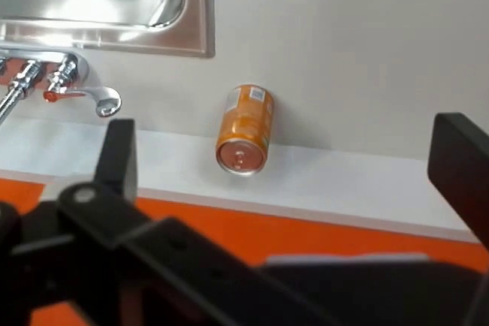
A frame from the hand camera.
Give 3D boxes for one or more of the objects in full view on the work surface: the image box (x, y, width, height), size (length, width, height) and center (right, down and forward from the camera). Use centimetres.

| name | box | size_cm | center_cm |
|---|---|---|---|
| orange soda can | [216, 84, 58, 92] | [5.5, 5.2, 10.1] | [0.3, -4.4, 65.3] |

